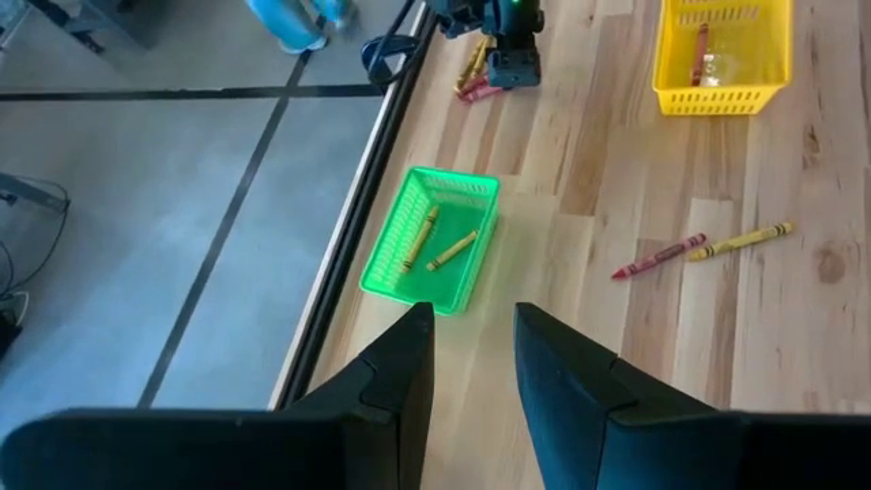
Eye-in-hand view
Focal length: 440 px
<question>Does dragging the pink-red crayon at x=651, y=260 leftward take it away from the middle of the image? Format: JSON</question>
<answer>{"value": "no"}</answer>
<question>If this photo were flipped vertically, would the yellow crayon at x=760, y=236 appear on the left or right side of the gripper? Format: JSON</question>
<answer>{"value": "right"}</answer>
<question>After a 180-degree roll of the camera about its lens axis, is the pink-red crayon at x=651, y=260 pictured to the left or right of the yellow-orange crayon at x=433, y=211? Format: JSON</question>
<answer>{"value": "left"}</answer>
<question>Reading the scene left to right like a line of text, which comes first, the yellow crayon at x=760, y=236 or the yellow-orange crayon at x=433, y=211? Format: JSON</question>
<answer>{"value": "the yellow-orange crayon"}</answer>
